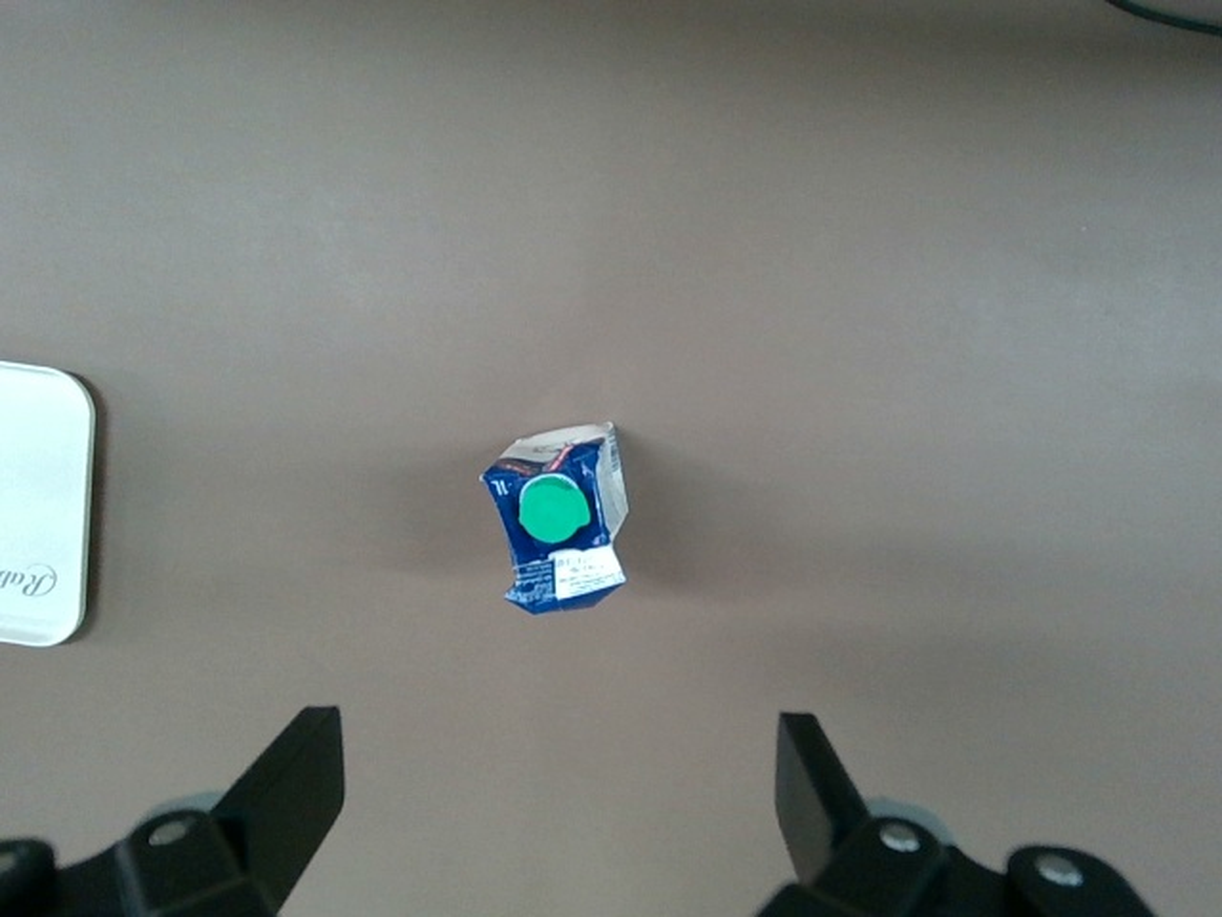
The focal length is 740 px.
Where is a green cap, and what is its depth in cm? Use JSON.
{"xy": [554, 507], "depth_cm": 36.8}
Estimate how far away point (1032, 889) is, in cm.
9.3
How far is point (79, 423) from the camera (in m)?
0.560
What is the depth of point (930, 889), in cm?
9.6
